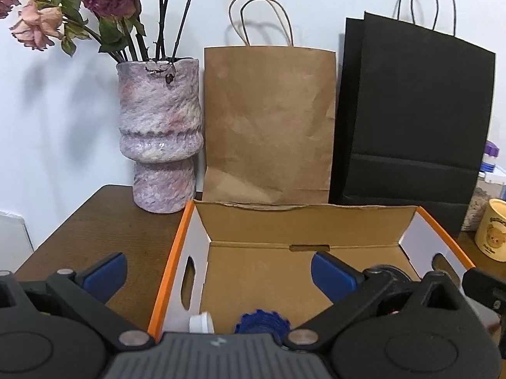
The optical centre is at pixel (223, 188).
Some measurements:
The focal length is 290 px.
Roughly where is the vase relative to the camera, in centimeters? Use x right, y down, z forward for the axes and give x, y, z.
(-8.2, -8.3, 38.7)
